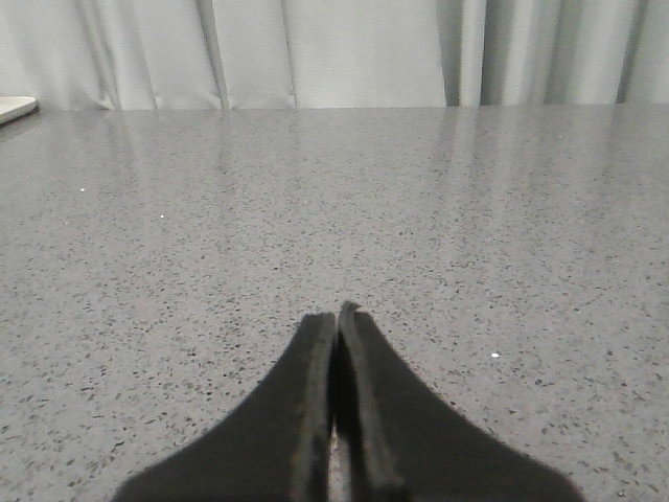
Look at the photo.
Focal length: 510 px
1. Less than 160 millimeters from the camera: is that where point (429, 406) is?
Yes
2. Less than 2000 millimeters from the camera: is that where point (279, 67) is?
Yes
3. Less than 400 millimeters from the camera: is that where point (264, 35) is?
No
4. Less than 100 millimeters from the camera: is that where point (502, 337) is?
No
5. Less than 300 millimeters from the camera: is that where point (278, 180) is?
No
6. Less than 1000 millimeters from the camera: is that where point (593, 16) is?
Yes
